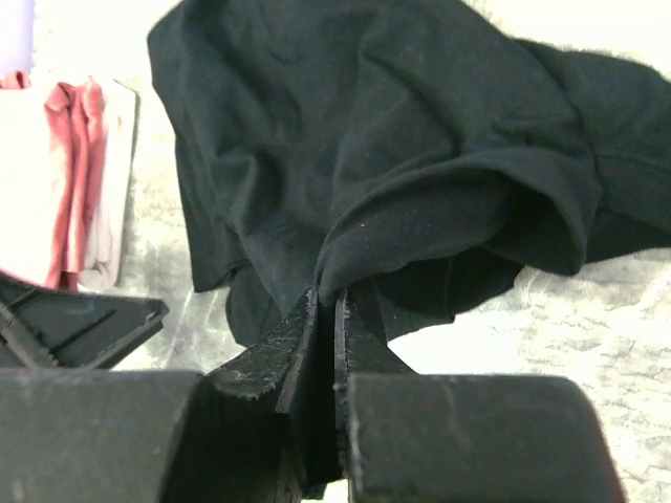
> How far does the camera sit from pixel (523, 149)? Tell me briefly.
Maybe 21.1 cm.
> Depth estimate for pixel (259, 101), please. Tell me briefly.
Maybe 29.7 cm.
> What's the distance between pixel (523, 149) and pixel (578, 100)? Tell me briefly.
Roughly 4.1 cm.
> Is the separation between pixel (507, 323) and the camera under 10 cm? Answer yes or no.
No
